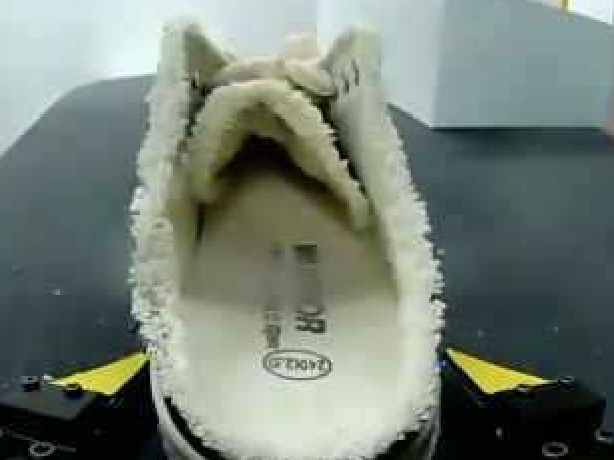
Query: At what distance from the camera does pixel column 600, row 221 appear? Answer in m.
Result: about 0.232 m
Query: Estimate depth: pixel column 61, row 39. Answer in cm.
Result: about 114.1 cm
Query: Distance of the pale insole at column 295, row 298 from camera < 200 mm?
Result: yes
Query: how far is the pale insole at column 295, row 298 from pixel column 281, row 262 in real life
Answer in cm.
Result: about 1.8 cm
